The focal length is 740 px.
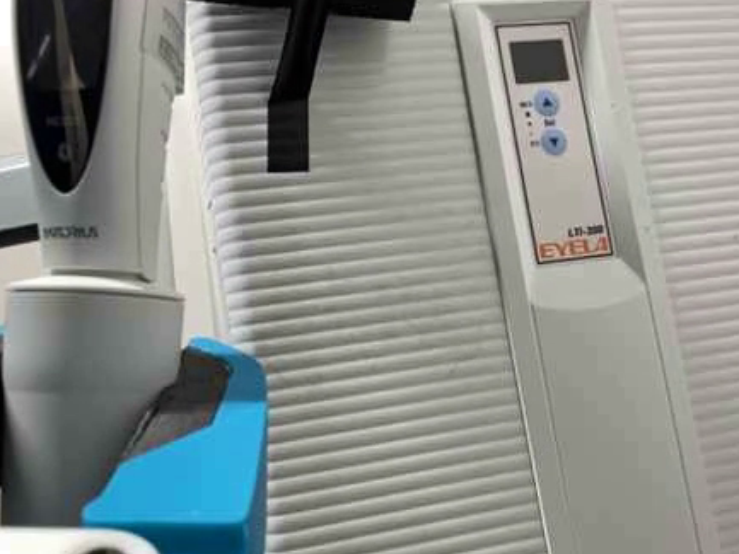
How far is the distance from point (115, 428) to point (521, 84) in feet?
1.029

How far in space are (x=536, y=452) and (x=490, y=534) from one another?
0.042 metres

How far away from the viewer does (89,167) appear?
10.7cm

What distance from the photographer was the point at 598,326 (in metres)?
0.359

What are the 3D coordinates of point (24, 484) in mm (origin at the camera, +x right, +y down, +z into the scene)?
(-49, 30, 104)

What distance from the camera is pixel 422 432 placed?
33.5cm

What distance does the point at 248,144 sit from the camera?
33.9cm

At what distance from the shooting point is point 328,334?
33.3cm

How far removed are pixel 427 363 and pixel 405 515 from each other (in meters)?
0.068

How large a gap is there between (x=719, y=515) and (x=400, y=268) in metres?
0.190

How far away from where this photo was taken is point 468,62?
368 millimetres

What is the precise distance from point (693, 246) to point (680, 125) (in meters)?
0.063

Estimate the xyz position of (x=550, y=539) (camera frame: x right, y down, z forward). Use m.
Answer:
(0.081, 0.118, 0.338)

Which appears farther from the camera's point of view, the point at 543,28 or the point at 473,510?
the point at 543,28

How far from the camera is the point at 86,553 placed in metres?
0.065

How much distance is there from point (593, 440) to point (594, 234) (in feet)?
0.324

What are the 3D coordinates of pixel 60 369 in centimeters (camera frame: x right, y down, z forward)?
(-4.3, 1.3, 10.2)

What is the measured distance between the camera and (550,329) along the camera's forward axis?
1.162 feet

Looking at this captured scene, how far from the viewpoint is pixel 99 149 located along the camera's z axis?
0.107m

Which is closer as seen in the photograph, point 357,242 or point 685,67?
point 357,242
